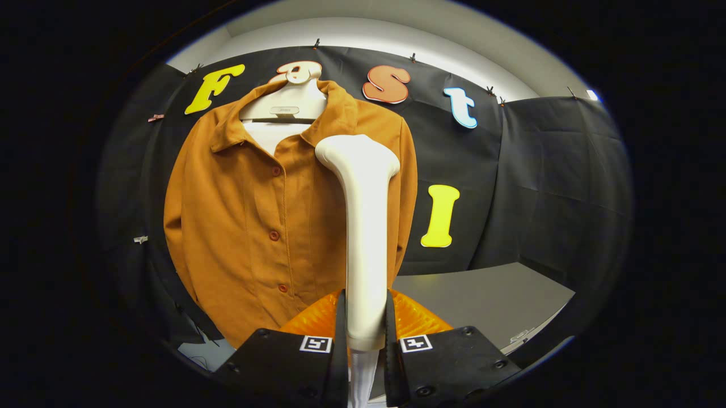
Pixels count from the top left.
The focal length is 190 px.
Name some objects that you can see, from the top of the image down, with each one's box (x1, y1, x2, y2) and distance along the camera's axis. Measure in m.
white clothes hanger: [239, 67, 327, 124]; 0.230 m
orange button-up shirt: [163, 80, 417, 348]; 0.228 m
blue foam letter: [444, 87, 477, 129]; 0.672 m
yellow foam letter: [421, 185, 460, 248]; 0.755 m

